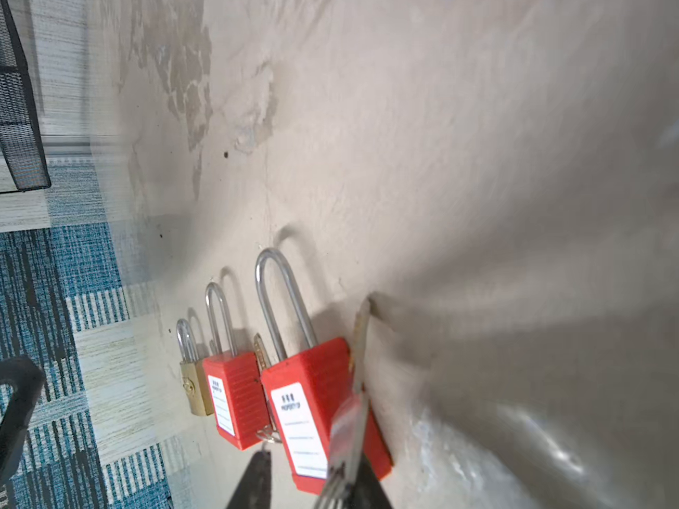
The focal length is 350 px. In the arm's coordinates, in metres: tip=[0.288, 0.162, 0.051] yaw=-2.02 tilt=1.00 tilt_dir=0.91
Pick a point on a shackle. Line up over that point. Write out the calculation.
Shackle: pixel (270, 255)
Going straight down, the gripper lands at: (396, 422)
Gap right in the image ≈ -0.066 m
Gap up in the image ≈ 0.039 m
Image right, in the arm's axes = (cos(yaw), sin(yaw)) = (cos(-2.02), sin(-2.02)) = (-0.434, -0.901)
Image up, in the arm's axes = (-sin(yaw), cos(yaw)) = (0.901, -0.434)
Move = gap right × image right + gap up × image up = -0.066 × (-0.434, -0.901) + 0.039 × (0.901, -0.434) = (0.064, 0.043) m
Target = tip + move = (0.288, 0.162) + (0.064, 0.043) = (0.352, 0.205) m
Length of the move = √(0.064² + 0.043²) = 0.077 m
Lined up before the move (within 0.02 m)? 0.077 ≥ 0.02, so no
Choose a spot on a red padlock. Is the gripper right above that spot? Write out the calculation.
Red padlock: pixel (308, 383)
Going straight down, the gripper lands at: (396, 422)
Gap right in the image ≈ -0.020 m
Gap up in the image ≈ 0.009 m
Image right, in the arm's axes = (cos(yaw), sin(yaw)) = (cos(-2.02), sin(-2.02)) = (-0.434, -0.901)
Image up, in the arm's axes = (-sin(yaw), cos(yaw)) = (0.901, -0.434)
Move = gap right × image right + gap up × image up = -0.020 × (-0.434, -0.901) + 0.009 × (0.901, -0.434) = (0.017, 0.014) m
Target = tip + move = (0.288, 0.162) + (0.017, 0.014) = (0.305, 0.176) m
Length of the move = √(0.017² + 0.014²) = 0.022 m
Lined up (within 0.02 m)? 0.022 ≥ 0.02, so no
